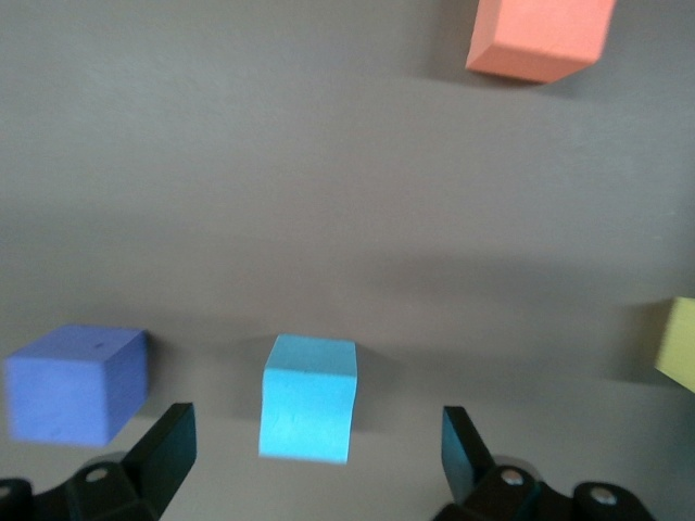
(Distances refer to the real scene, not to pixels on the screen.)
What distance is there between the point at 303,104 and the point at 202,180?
0.090 m

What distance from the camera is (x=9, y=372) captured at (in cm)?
26.6

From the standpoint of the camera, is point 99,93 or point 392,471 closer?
point 99,93

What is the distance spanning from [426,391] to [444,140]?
0.628ft

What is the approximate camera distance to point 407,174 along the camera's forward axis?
29.8cm

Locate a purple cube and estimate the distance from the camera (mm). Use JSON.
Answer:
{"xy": [76, 381], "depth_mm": 267}

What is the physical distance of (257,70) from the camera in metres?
0.284

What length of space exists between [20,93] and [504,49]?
1.047 ft

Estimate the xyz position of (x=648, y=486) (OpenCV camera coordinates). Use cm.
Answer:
(25.0, 18.8, 34.9)

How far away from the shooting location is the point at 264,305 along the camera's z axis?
318 millimetres

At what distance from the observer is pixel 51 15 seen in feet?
0.911

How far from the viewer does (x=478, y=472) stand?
112 millimetres

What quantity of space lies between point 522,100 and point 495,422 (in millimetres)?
247

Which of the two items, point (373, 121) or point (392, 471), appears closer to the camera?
point (373, 121)

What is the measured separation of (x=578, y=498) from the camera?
0.096 m

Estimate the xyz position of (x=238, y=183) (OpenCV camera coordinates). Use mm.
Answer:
(-80, -56, 300)

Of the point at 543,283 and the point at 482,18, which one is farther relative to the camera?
the point at 543,283

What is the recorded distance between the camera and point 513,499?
0.096m
